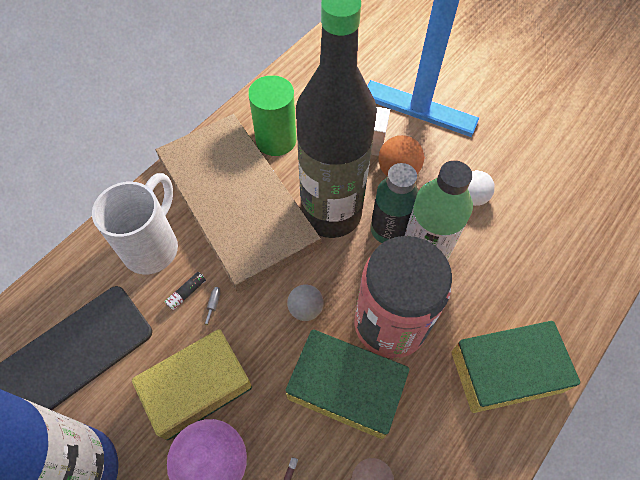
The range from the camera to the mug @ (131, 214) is 62 centimeters.
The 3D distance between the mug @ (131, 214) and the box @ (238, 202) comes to 12 centimeters.
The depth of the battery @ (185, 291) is 60 centimeters.
